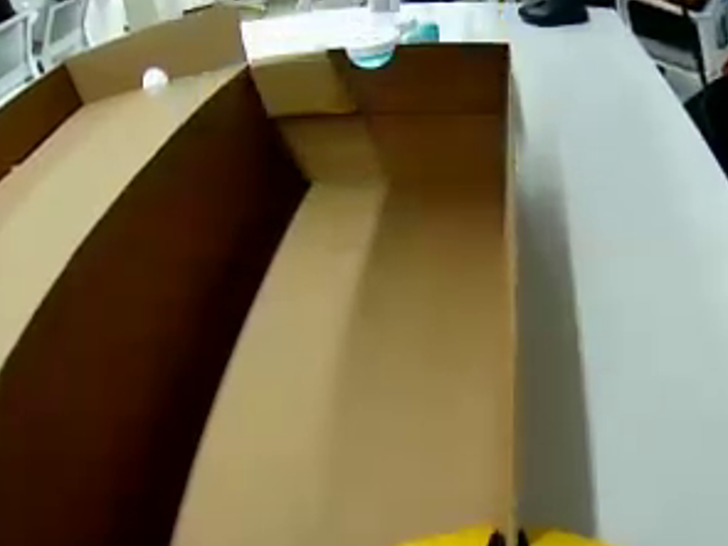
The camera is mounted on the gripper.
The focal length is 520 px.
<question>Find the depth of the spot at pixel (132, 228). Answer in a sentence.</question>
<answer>The distance between the lens and the spot at pixel (132, 228) is 18.6 cm.</answer>
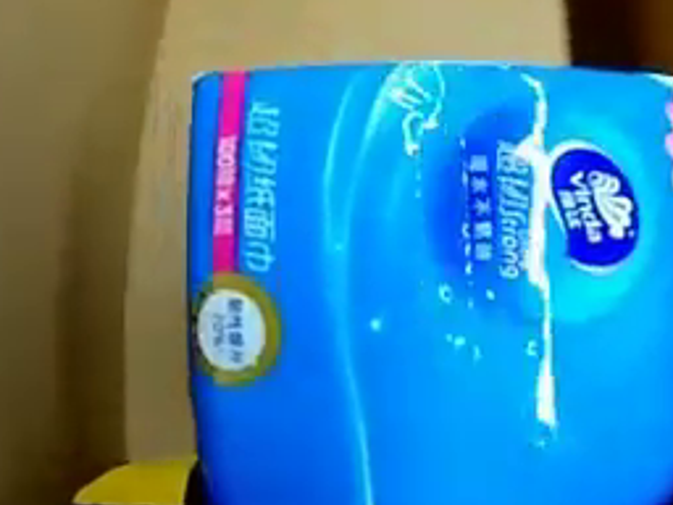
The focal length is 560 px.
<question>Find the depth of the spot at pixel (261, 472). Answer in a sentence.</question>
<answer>The distance between the lens and the spot at pixel (261, 472) is 8.7 cm.</answer>
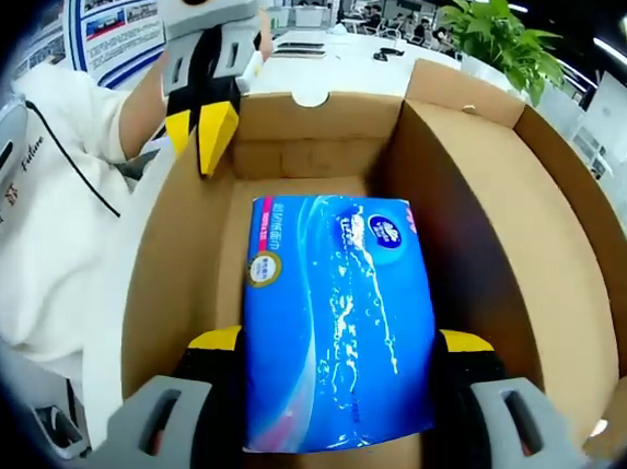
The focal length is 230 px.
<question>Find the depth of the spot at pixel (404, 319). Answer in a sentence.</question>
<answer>The distance between the lens and the spot at pixel (404, 319) is 9.0 cm.</answer>
